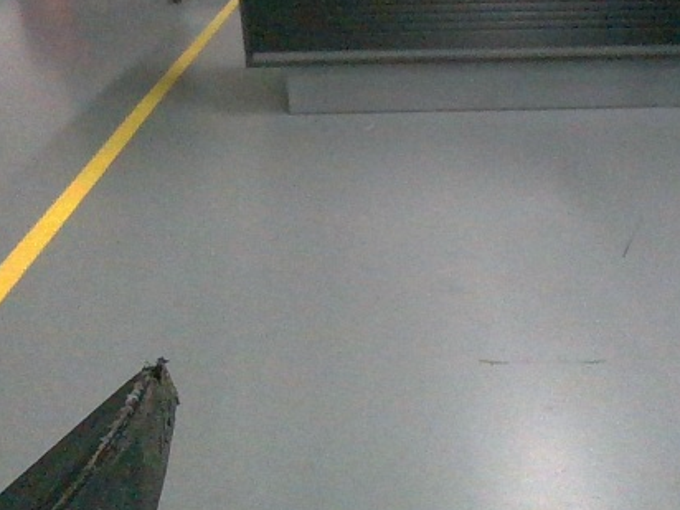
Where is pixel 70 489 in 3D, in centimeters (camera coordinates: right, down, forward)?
(-3.0, 2.6, 7.6)

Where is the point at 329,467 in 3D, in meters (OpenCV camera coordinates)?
(-0.012, 0.253, 0.794)

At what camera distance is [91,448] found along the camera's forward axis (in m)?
0.082

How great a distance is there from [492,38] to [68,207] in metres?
1.050

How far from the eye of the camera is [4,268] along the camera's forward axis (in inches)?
47.83

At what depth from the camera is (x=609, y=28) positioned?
157.3cm

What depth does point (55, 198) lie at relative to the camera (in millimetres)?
1444

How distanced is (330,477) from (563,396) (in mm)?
327

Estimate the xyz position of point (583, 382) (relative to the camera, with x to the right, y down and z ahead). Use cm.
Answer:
(33.3, 17.4, 88.9)

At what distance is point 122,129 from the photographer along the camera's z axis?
1.790 metres

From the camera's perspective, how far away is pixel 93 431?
8.6 centimetres

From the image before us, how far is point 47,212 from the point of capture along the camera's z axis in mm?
1391

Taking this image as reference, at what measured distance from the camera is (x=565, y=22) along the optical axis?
157.0cm

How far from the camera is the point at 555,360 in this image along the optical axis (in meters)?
0.927
